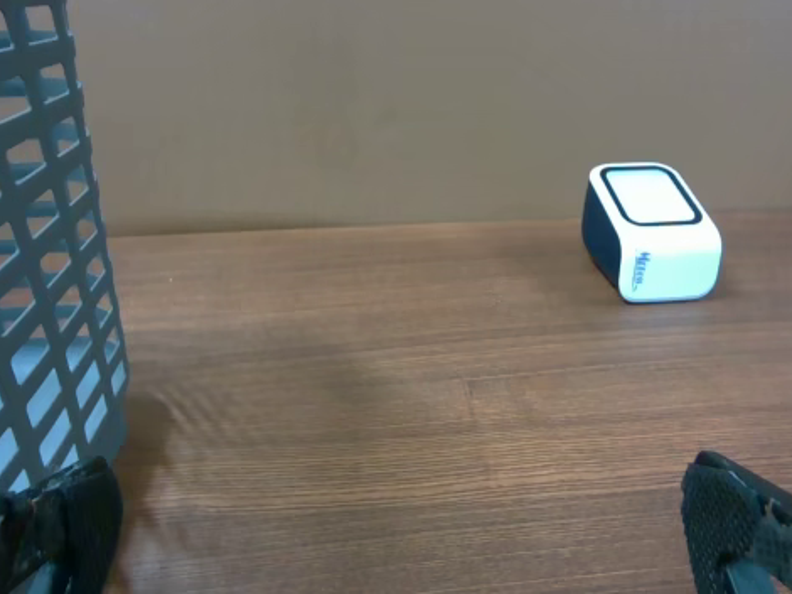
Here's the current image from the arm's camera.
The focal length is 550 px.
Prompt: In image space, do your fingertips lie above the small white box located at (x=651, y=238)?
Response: no

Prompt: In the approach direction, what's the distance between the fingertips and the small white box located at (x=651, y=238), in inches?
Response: 13.9

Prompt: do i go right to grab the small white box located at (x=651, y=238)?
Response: yes

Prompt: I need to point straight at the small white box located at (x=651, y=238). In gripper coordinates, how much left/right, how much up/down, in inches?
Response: 7.9 right, 3.4 down

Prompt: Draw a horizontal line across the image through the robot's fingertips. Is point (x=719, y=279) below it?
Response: no

